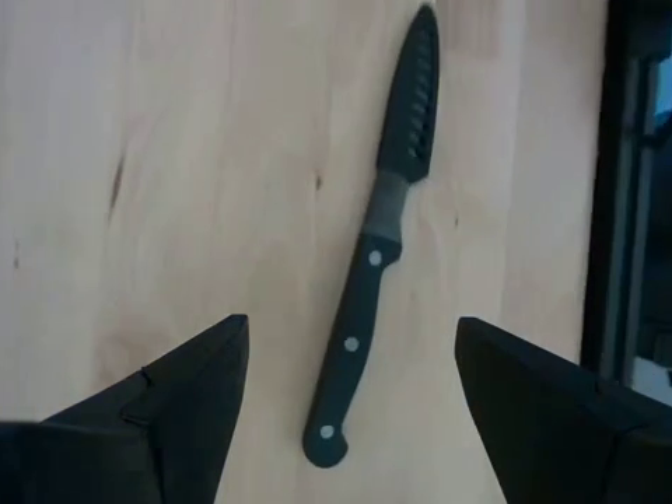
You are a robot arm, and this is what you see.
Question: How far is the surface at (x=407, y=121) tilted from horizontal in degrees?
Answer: 7 deg

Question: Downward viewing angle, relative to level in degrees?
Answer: 78 deg

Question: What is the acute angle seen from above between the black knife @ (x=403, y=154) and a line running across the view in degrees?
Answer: 76 deg

